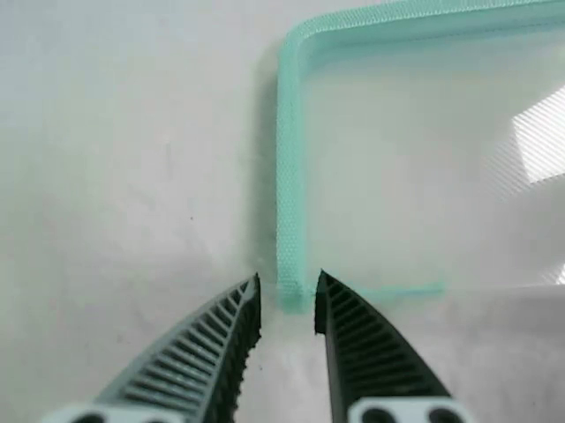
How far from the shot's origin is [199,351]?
0.095m

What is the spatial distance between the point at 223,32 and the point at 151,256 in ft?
0.373

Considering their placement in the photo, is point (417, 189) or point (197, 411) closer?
point (197, 411)

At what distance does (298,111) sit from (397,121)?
0.144 feet

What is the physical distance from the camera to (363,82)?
18.2cm

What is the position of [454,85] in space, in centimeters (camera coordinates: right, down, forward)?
(7.5, -5.7, 17.6)

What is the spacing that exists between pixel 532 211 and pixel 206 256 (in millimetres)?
137

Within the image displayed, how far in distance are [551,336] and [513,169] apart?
67 mm

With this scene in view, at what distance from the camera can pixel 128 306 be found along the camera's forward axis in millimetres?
174

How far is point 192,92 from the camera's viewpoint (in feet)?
0.629

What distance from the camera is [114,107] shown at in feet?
0.643

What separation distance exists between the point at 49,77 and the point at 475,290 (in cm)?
22.4

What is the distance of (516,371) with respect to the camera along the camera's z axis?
15.0cm

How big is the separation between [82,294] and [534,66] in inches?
8.77

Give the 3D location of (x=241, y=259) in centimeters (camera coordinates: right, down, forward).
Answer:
(-1.9, 1.9, 17.2)

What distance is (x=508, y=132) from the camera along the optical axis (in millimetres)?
170

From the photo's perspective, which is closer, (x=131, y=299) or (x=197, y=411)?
(x=197, y=411)

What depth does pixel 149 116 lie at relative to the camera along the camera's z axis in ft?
0.631

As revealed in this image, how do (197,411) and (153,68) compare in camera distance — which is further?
(153,68)

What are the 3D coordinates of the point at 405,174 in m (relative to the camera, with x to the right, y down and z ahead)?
(0.052, -0.017, 0.171)

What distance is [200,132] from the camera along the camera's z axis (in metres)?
0.187
